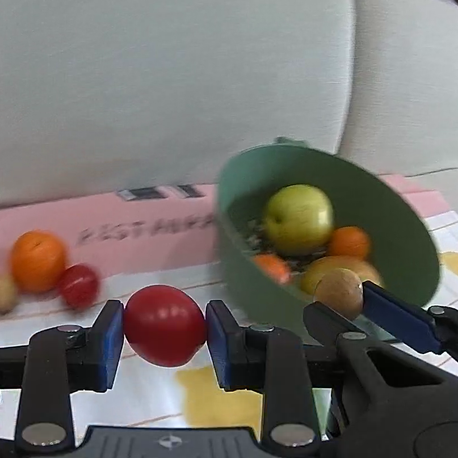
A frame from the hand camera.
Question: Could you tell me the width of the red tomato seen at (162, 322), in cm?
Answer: 2.9 centimeters

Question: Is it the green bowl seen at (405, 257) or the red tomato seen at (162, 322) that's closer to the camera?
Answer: the red tomato

